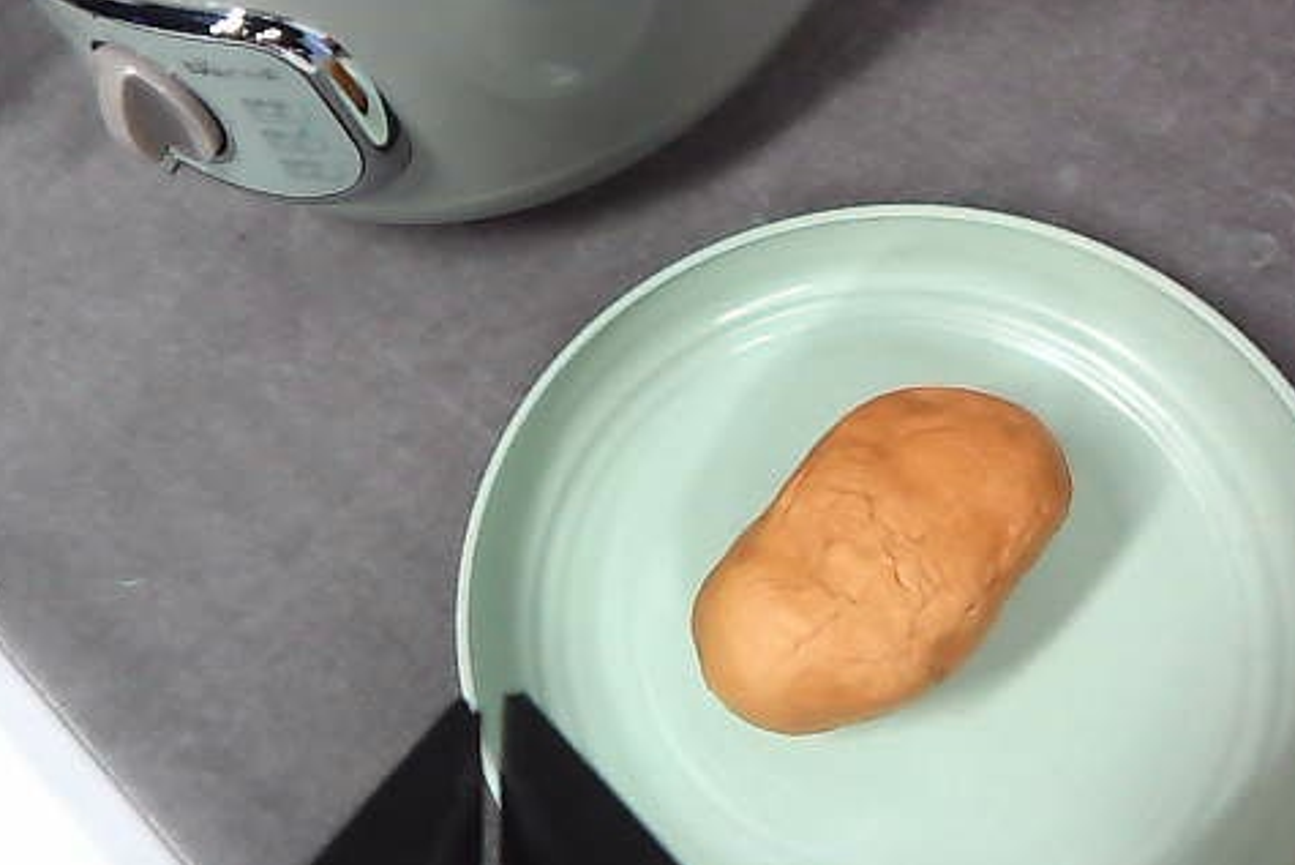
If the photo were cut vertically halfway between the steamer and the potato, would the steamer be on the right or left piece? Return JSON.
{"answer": "left"}
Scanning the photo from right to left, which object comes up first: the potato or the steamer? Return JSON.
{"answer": "the potato"}
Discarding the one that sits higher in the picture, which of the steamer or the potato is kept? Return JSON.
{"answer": "the potato"}
